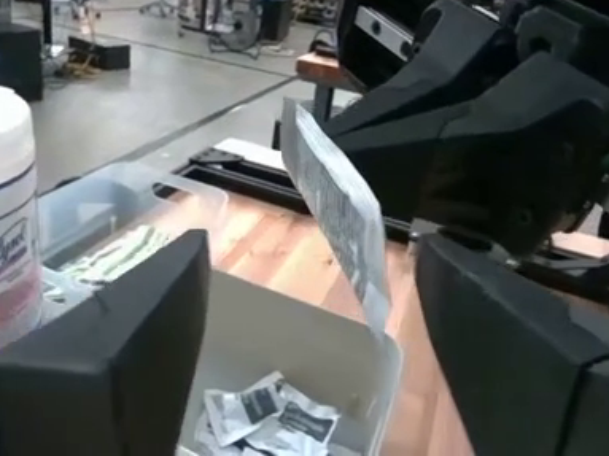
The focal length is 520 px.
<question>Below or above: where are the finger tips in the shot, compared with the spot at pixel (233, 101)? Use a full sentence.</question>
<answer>The finger tips appear below the spot at pixel (233, 101) in the shot.</answer>
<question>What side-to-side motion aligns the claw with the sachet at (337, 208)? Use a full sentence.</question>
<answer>Compared with the fingertips, the sachet at (337, 208) sits off to the side by 0.003 m to the right.</answer>
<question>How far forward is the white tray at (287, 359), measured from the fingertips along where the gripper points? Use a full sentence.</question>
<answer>Along where the gripper points, the separation between its tips and the white tray at (287, 359) is 0.218 m.</answer>
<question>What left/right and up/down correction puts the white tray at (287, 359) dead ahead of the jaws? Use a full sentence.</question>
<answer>Depth aside, aligning with the white tray at (287, 359) needs a move of 0.001 m to the left and 0.206 m down.</answer>
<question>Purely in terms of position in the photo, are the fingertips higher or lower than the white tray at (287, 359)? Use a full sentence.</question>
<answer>In the photo, the fingertips appear higher than the white tray at (287, 359).</answer>
